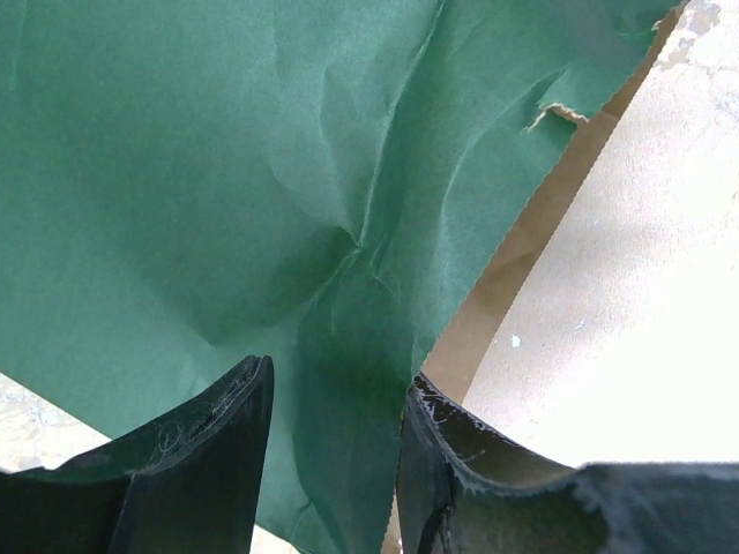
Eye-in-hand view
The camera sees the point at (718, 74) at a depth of 28.6 centimeters.
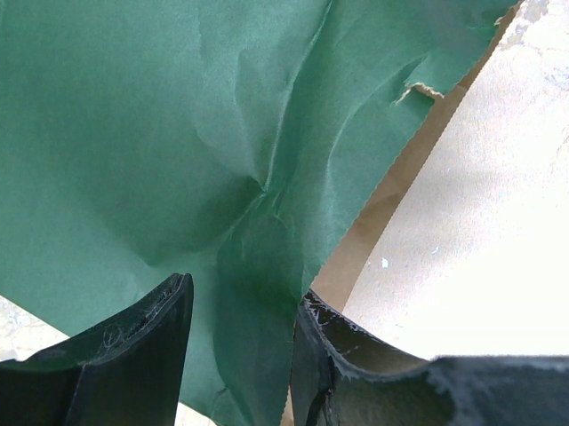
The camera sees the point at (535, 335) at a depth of 28.1 centimeters.
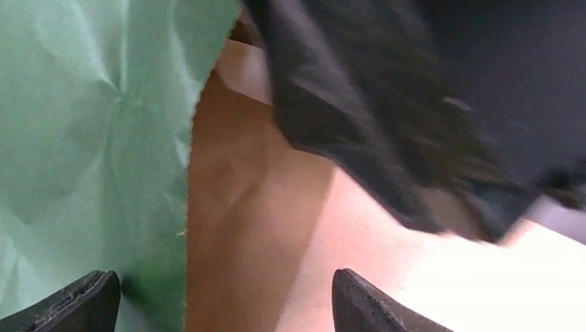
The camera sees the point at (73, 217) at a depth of 16.9 centimeters.
